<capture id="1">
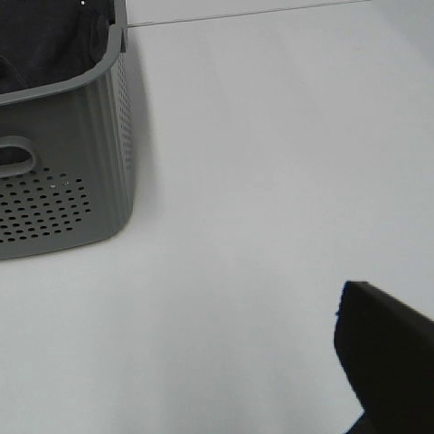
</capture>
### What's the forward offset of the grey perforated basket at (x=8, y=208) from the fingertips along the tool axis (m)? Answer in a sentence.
Along the tool axis, the grey perforated basket at (x=8, y=208) sits beyond the tool tip by 0.236 m.

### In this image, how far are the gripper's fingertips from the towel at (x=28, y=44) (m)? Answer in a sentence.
Measured at the fingertips, my distance to the towel at (x=28, y=44) is 0.423 m.

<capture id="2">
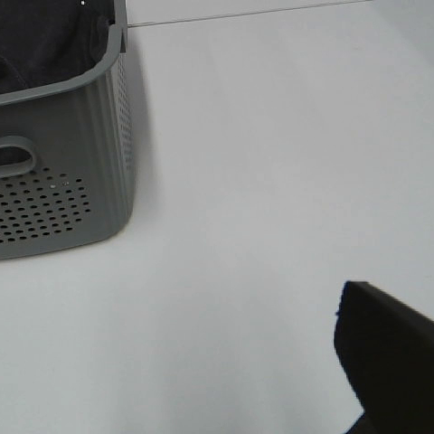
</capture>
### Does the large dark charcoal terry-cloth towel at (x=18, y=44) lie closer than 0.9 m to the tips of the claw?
yes

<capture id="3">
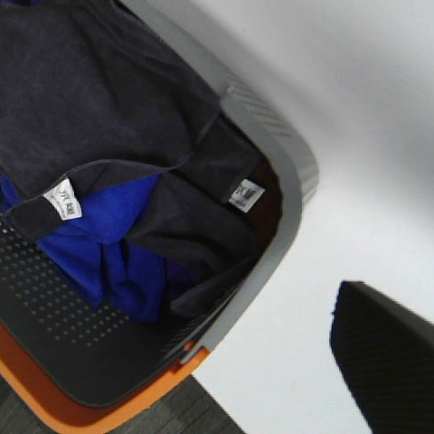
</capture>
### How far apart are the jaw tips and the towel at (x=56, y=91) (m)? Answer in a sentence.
The gap between the jaw tips and the towel at (x=56, y=91) is about 0.306 m.

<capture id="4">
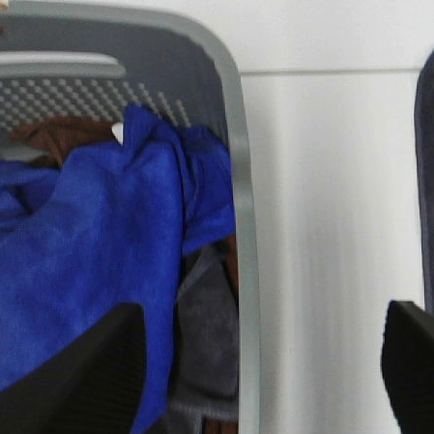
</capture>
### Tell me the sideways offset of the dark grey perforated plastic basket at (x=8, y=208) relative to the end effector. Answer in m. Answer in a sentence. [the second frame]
The side-to-side move that centers the gripper on the dark grey perforated plastic basket at (x=8, y=208) is 0.120 m to the left.

